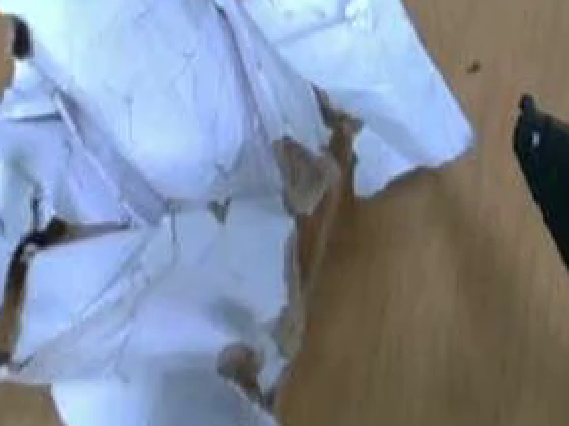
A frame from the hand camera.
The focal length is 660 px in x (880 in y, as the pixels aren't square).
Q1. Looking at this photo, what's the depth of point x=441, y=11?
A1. Approximately 0.23 m

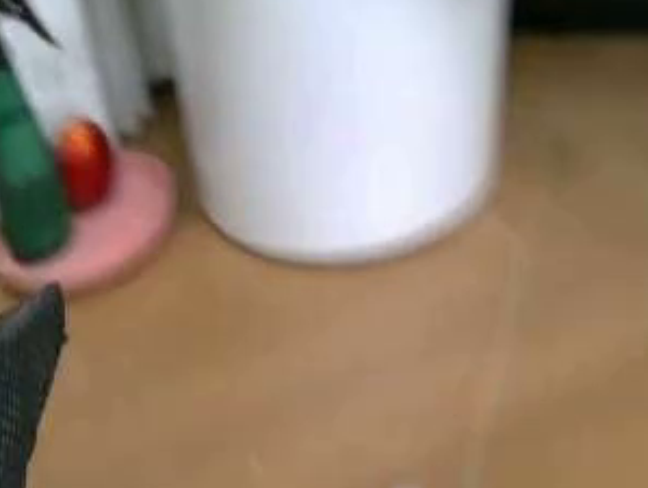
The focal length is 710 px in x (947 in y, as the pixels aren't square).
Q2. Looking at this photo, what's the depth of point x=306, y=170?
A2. Approximately 0.67 m

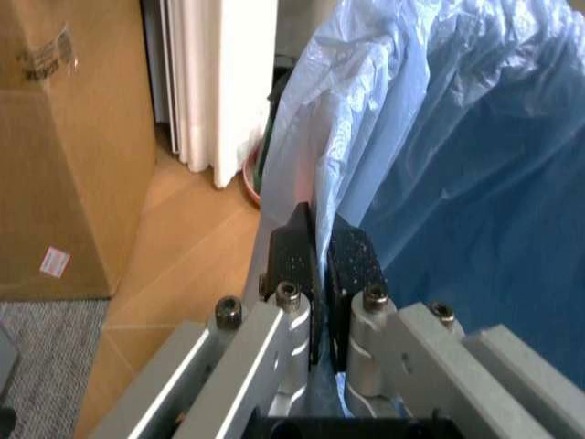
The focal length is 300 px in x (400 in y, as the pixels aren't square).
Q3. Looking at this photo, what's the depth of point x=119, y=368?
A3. Approximately 0.47 m

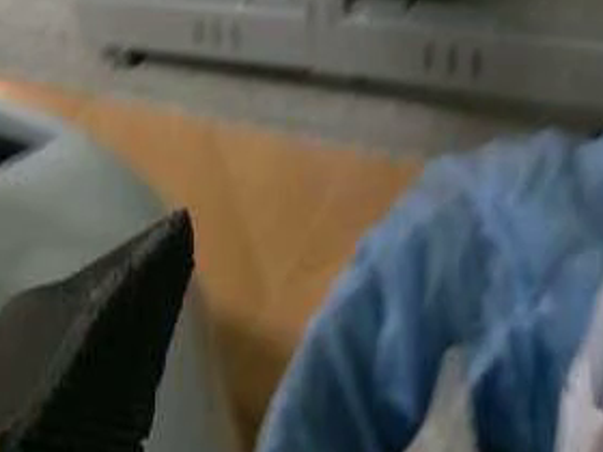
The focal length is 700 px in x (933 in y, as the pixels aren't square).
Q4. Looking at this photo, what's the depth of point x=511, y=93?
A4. Approximately 0.81 m

